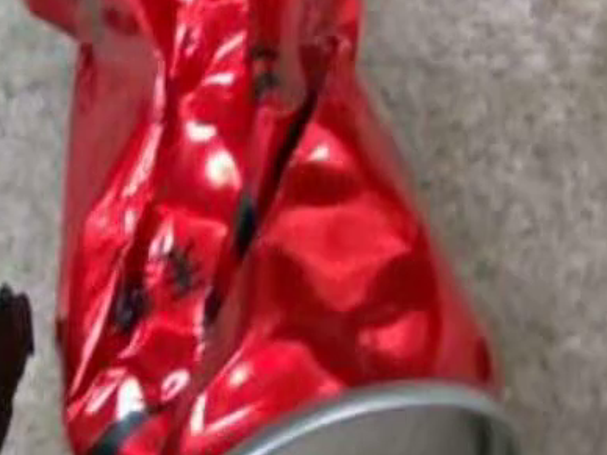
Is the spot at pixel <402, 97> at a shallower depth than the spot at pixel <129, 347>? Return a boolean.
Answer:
False
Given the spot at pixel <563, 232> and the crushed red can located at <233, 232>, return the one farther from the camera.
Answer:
The spot at pixel <563, 232>
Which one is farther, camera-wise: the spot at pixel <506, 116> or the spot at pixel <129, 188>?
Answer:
The spot at pixel <506, 116>
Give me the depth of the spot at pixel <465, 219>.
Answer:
5.6 inches
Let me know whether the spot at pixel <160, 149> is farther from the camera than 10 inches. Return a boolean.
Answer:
False
